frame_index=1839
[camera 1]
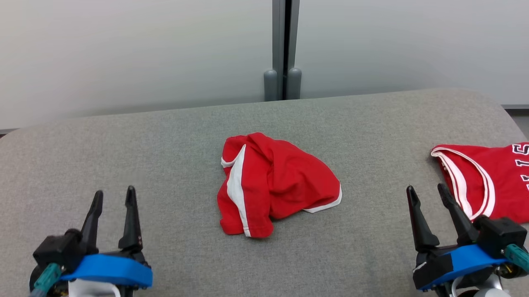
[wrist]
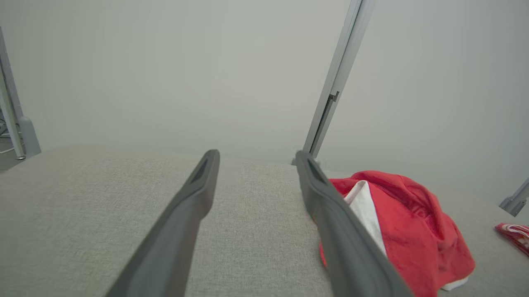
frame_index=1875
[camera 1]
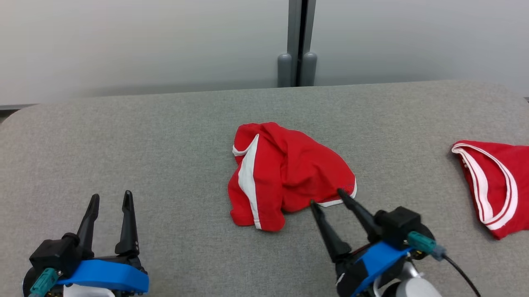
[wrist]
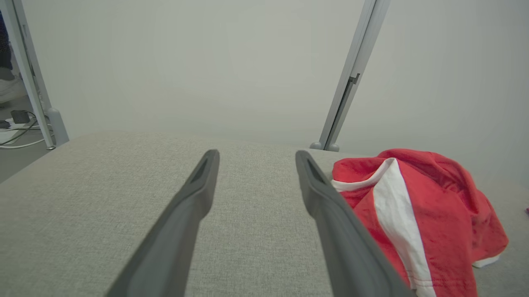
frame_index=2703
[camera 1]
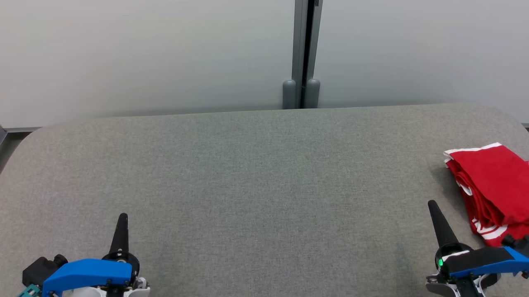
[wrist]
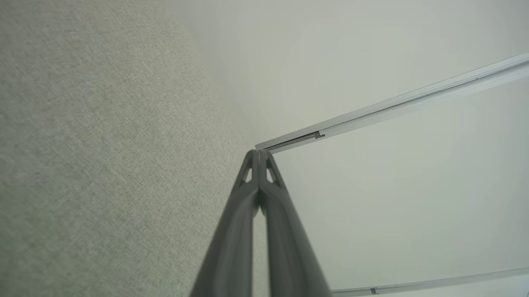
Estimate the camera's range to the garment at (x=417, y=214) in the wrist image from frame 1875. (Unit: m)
Around 0.204 m.
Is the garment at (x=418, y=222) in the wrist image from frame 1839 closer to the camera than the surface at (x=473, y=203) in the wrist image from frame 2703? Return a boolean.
True
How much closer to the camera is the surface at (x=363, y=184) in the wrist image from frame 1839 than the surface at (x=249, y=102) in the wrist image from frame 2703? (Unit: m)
0.415 m.
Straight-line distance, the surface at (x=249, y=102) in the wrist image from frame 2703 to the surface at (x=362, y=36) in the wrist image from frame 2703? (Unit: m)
Around 0.380 m.
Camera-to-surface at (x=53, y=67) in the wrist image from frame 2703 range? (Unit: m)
Around 0.137 m.
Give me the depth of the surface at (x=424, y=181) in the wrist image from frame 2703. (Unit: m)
Around 0.658 m.
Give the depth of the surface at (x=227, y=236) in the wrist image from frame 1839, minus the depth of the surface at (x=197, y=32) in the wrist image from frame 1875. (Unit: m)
-0.323 m.
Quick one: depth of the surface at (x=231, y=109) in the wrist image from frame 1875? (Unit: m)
Around 0.695 m.
